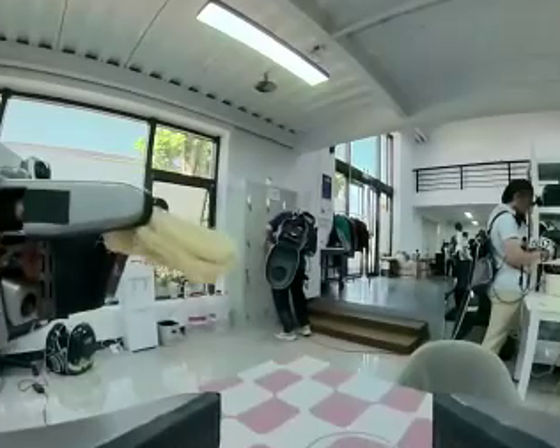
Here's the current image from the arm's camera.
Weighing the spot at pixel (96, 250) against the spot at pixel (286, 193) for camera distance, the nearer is the spot at pixel (96, 250).
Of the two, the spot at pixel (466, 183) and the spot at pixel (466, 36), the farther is the spot at pixel (466, 183).
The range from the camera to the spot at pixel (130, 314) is 244 cm.
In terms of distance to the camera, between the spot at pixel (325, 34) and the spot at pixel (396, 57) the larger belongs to the spot at pixel (396, 57).
